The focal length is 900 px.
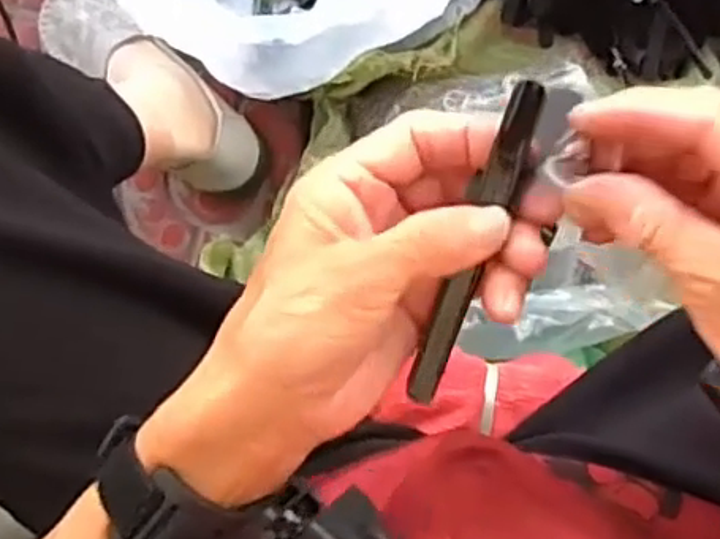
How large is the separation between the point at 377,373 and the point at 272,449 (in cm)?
4.3

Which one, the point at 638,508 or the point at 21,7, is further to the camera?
the point at 21,7

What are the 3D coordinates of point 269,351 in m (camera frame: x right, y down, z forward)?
(-0.027, 0.025, 0.268)

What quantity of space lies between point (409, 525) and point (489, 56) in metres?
0.451

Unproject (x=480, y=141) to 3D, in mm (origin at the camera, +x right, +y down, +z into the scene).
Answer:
(39, -41, 290)

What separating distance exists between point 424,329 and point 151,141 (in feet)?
1.116

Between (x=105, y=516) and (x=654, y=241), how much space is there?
0.195 m

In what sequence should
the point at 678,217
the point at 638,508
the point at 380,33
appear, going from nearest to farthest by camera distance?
the point at 678,217 < the point at 638,508 < the point at 380,33

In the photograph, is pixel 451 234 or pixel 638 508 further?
pixel 638 508

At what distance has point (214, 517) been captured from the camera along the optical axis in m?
0.291

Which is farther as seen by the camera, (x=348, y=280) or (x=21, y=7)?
(x=21, y=7)

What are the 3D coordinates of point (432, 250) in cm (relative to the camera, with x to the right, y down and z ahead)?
(2.2, -0.6, 27.5)

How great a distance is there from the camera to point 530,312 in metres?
0.598

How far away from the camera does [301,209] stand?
287 mm

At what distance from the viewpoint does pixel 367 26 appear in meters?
0.625

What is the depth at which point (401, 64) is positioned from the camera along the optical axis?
25.92 inches

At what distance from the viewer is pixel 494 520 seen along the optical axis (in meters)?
0.337

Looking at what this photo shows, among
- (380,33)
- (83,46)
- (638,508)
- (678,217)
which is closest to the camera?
(678,217)

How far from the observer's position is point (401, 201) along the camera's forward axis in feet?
1.010

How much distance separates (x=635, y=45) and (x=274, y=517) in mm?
500

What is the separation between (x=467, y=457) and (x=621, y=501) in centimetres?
6.9

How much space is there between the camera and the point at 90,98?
20.11 inches

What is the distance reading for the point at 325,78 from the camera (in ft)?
2.151
